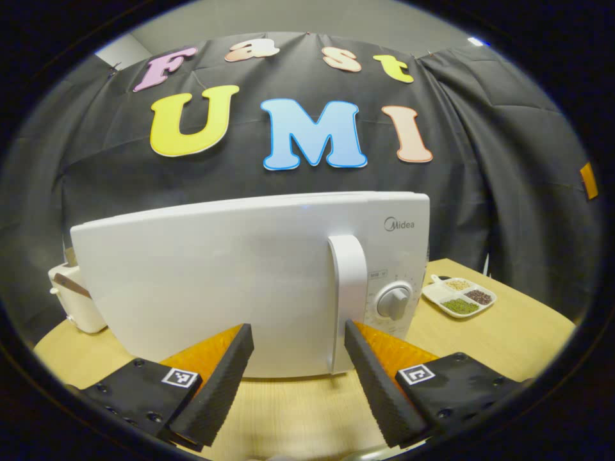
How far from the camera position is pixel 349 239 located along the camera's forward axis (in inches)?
6.29

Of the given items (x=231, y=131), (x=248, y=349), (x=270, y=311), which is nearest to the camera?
(x=248, y=349)

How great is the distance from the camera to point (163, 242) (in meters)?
0.146

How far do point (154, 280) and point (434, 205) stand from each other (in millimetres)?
854

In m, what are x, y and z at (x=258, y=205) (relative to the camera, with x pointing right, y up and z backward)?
(-0.038, 0.022, -0.154)

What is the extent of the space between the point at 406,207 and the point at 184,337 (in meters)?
0.275

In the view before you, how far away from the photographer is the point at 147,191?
1.624ft

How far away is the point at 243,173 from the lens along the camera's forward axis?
58.1cm

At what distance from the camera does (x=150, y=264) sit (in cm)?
14.7

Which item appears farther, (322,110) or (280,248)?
(322,110)

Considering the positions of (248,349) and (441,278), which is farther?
(441,278)

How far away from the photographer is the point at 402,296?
0.184 metres

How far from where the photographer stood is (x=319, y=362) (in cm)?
19.4

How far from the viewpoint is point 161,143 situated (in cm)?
49.7

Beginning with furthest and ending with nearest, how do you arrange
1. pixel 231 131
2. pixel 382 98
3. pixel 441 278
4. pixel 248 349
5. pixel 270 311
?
1. pixel 382 98
2. pixel 231 131
3. pixel 441 278
4. pixel 270 311
5. pixel 248 349

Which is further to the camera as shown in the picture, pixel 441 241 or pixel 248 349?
pixel 441 241

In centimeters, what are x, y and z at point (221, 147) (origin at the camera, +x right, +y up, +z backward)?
(-26.7, 30.1, -56.1)

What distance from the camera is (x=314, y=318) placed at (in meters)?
0.179

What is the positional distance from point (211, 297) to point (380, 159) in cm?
71.0

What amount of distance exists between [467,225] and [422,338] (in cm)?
68.5

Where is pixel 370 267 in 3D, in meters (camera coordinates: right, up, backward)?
(0.059, -0.039, -0.182)

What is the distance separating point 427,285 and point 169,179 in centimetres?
82.1

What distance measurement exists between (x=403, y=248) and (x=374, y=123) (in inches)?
27.51
